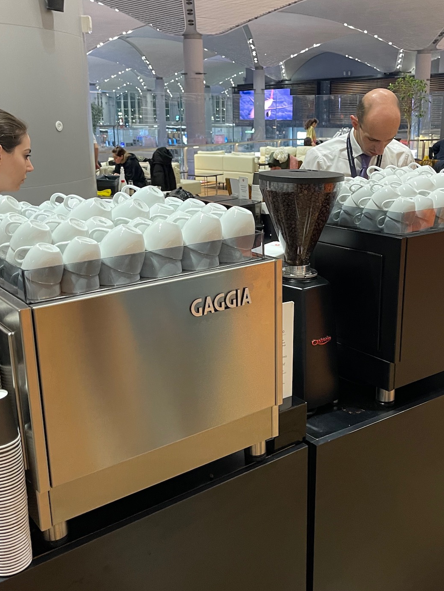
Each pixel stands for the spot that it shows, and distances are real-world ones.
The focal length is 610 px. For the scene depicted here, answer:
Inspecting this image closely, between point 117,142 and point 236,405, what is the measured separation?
24637 millimetres

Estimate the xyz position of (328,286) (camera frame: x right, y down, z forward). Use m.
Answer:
(0.24, -0.02, 1.38)

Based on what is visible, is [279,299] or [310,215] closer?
[279,299]

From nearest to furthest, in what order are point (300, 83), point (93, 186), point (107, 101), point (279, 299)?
point (279, 299), point (93, 186), point (300, 83), point (107, 101)

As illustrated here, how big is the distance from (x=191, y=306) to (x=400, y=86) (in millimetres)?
15325

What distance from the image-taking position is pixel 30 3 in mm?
4295

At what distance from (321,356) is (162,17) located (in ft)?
52.5

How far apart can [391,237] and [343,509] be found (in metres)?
0.64

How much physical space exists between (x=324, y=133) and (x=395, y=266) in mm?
25659

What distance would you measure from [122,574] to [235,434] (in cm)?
31

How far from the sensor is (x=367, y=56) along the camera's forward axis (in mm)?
24466

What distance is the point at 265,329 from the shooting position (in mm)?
1105

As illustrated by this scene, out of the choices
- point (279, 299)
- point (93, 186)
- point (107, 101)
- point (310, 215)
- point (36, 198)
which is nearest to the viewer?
point (279, 299)

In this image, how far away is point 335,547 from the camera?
4.75 ft

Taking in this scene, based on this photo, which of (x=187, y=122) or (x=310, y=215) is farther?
(x=187, y=122)

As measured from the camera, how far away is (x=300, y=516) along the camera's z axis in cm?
134

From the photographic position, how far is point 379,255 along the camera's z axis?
137cm

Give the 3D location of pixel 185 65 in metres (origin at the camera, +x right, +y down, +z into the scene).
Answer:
(-0.98, -6.32, 16.66)

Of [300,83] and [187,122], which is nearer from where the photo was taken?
[187,122]

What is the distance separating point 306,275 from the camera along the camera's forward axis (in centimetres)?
141

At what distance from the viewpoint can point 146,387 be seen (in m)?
0.96

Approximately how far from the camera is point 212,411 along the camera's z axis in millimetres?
1069

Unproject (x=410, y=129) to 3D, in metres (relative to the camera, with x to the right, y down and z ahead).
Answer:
(5.57, -4.89, 17.76)
